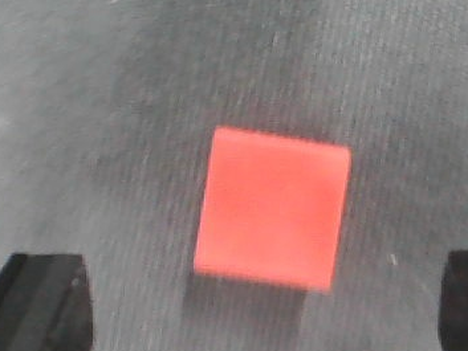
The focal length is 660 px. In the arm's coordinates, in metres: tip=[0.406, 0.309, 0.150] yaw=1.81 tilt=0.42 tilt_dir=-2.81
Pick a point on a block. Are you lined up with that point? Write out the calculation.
Block: pixel (272, 207)
Where the gripper would land: (262, 245)
Offset right in the picture ≈ 0.002 m
Offset up in the picture ≈ 0.010 m
Picture right, in the arm's axes = (cos(yaw), sin(yaw)) = (cos(1.81), sin(1.81)) = (-0.237, 0.972)
Picture up, in the arm's axes = (-sin(yaw), cos(yaw)) = (-0.972, -0.237)
Move = offset right × picture right + offset up × picture up = 0.002 × (-0.237, 0.972) + 0.010 × (-0.972, -0.237) = (-0.010, 0.000) m
Target = tip + move = (0.406, 0.309) + (-0.010, 0.000) = (0.396, 0.309) m
Length of the move = √((-0.010)² + 0.000²) = 0.010 m
Lined up (within 0.02 m)? 0.010 < 0.02, so yes
